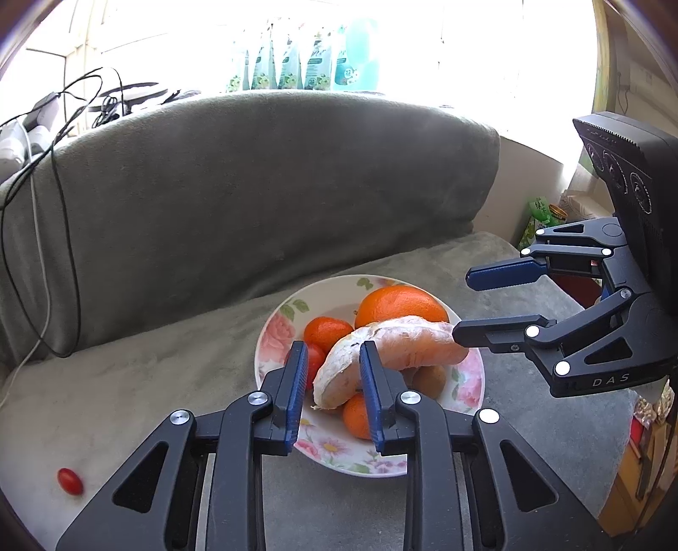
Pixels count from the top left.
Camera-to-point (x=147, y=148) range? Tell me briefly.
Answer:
Looks like 14.1 centimetres.
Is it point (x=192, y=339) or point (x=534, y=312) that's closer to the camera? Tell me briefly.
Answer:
Point (x=192, y=339) is nearer the lens.
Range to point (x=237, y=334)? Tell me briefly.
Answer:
22.2 centimetres, roughly.
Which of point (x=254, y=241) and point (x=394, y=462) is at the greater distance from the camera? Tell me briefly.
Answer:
The more distant is point (x=254, y=241).
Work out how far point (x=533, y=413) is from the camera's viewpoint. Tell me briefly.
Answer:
It's about 16.8 centimetres away.
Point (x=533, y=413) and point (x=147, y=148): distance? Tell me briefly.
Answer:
40.0 centimetres or so.
